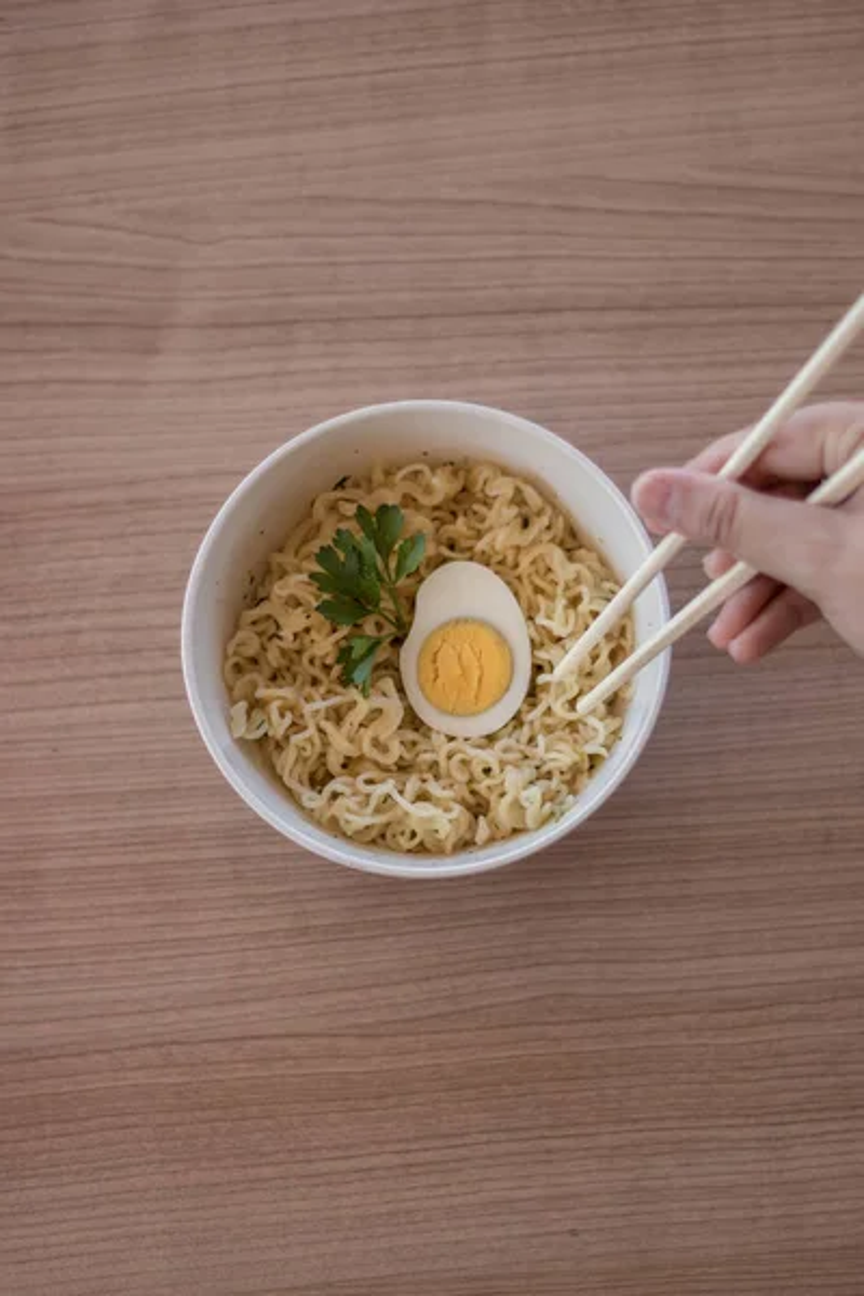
line length the point at 737,400 to the white bowl seen at 290,500 (mm):
153
the green herb garnish distance from viewpoint (mm):
627
range to the bowl rim (mm):
607
the halved boiled egg depth (from camera) (mm):
638
real distance the bowl rim seen at 363,852 to the green herb garnish seen at 368,584 (mm):
83
